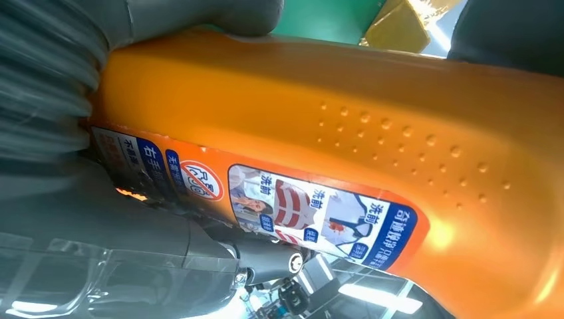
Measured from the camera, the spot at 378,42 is sixty-three centimetres away.
